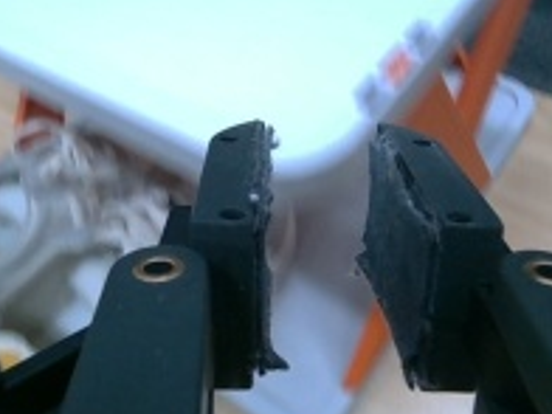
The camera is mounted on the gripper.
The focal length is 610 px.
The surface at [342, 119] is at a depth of 14.1 cm.
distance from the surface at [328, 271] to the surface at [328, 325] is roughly 2.9 cm
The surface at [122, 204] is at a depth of 24.3 cm.
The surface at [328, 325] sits 28.7 cm from the camera.
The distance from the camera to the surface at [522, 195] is 33.9 cm.
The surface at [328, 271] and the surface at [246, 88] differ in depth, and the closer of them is the surface at [246, 88].
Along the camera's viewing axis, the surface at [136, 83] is 15.6 cm out.
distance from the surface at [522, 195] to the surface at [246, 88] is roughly 23.6 cm
